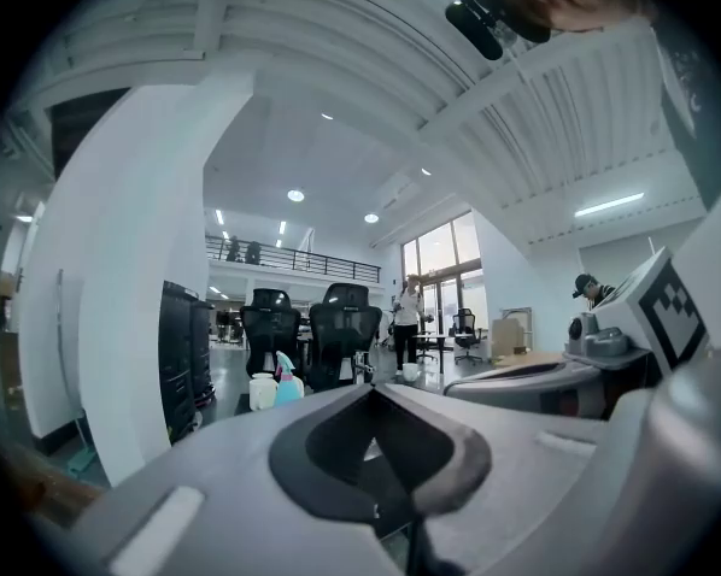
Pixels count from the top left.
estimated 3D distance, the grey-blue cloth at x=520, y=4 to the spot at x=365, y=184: no grey-blue cloth in view
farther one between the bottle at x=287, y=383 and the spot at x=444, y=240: the spot at x=444, y=240
